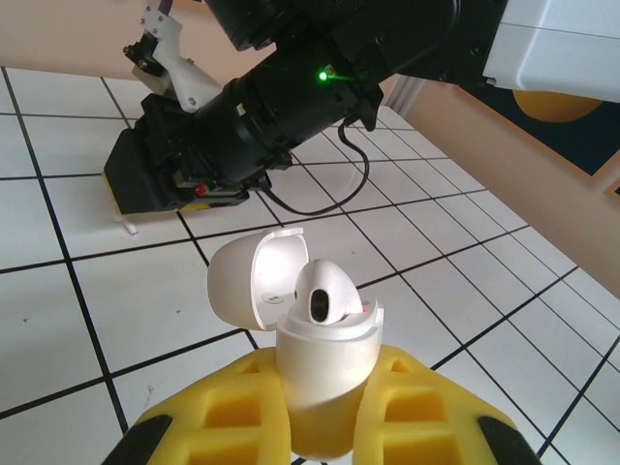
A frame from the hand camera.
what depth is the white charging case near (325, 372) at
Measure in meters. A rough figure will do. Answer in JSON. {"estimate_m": 0.07}
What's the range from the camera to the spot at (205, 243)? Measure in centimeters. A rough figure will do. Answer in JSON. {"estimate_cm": 35}
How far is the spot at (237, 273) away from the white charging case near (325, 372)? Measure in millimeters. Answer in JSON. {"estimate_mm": 25}
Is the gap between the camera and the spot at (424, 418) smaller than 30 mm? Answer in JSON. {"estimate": false}
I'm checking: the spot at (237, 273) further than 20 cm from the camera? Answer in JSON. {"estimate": false}
